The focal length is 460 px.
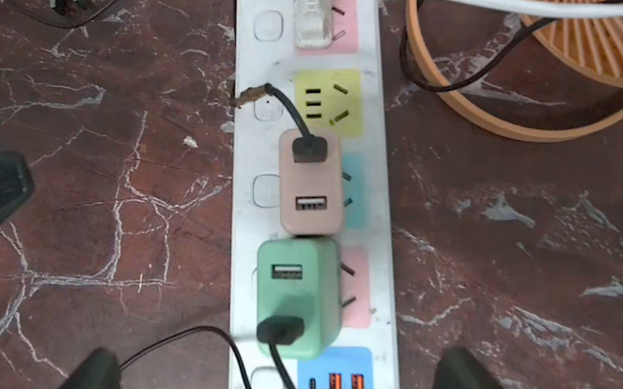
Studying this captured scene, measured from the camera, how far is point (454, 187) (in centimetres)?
26.0

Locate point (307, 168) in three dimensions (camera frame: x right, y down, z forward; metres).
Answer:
(-0.003, -0.011, 0.188)

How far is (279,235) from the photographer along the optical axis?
0.23 m

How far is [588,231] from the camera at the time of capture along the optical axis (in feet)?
0.84

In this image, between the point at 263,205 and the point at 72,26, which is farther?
the point at 72,26

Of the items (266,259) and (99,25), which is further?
(99,25)

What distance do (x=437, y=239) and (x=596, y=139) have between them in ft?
0.33

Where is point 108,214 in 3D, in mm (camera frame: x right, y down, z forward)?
(-121, 10, 266)

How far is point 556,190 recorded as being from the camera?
0.847ft

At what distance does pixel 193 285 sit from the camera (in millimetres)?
261

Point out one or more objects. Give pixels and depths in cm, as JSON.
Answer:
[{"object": "strip", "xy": [384, 218], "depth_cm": 23.0}, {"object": "white plug", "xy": [311, 21], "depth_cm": 22.1}]

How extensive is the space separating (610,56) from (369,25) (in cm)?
10.9

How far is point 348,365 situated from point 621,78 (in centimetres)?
17.1

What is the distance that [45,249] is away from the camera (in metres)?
0.27

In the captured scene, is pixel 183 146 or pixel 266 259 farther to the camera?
pixel 183 146

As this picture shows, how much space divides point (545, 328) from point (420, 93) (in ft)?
0.42

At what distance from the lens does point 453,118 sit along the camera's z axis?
263 millimetres

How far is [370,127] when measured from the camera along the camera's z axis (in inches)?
9.19
